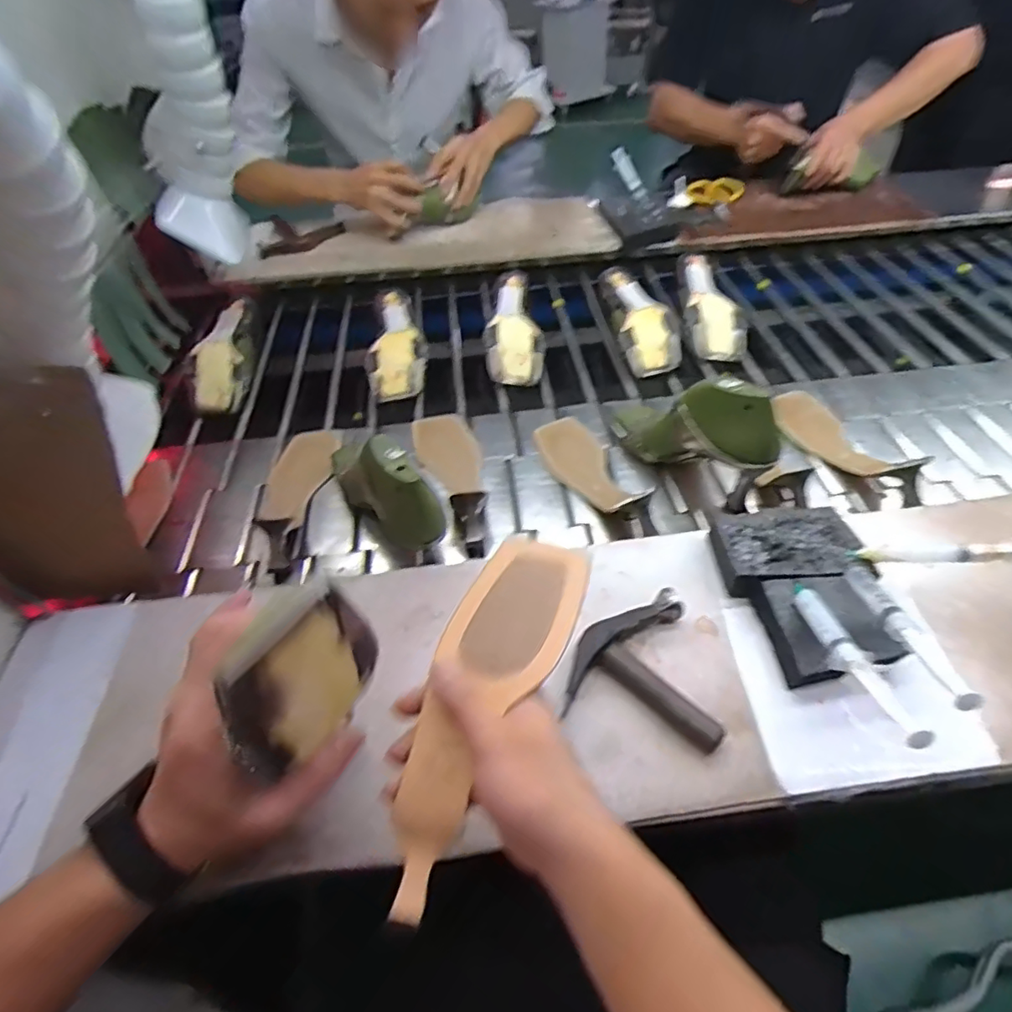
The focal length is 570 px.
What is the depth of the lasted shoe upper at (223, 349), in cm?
88.2
